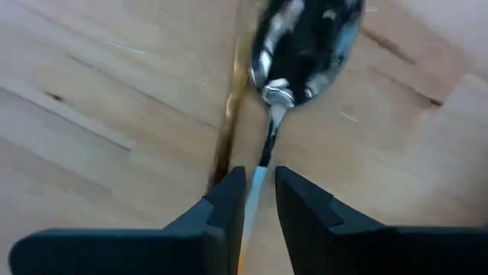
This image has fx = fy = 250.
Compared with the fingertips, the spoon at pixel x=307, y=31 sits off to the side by 0.4 inches right.
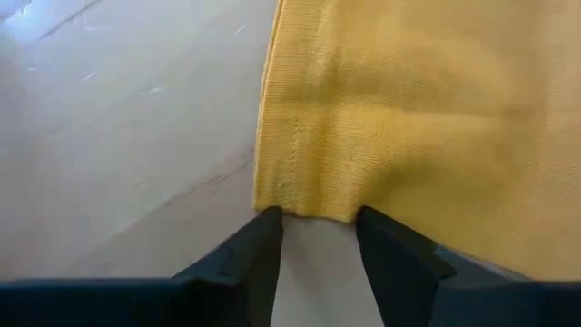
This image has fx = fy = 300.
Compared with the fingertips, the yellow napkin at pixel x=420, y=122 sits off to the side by 1.3 inches right.
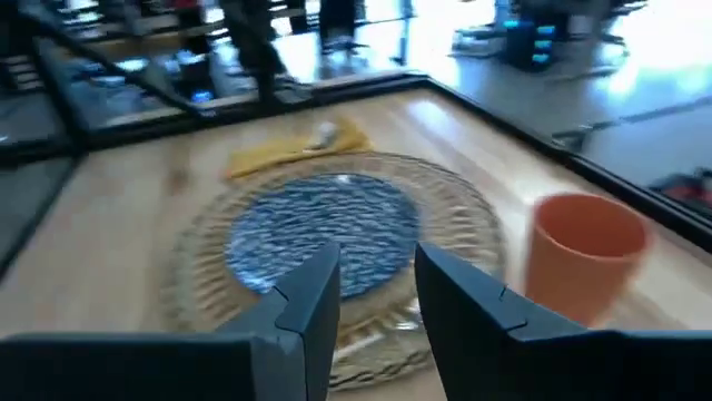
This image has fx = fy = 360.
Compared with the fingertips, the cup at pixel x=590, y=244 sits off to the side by 7.0 inches right.
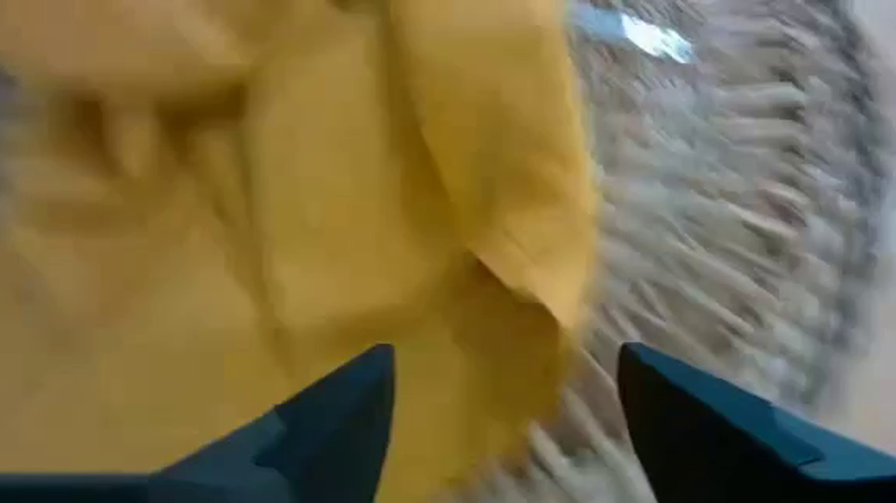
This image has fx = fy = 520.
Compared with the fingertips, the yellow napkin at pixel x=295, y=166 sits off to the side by 3.2 inches left.
